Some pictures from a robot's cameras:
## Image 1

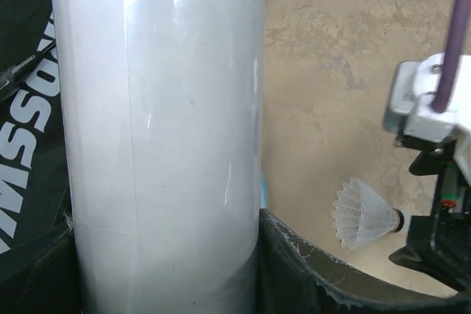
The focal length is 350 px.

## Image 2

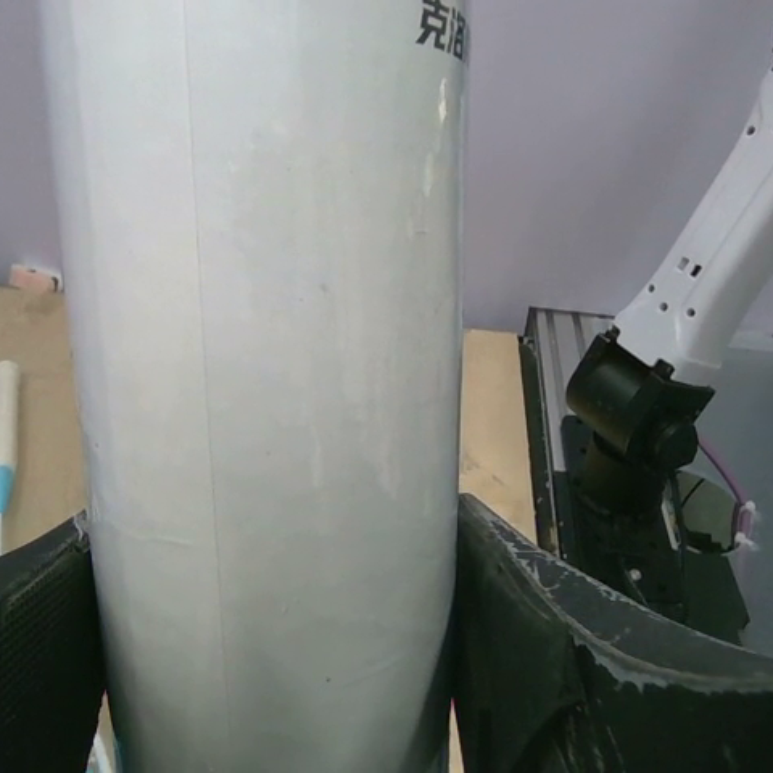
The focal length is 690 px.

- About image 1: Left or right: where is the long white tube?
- Left
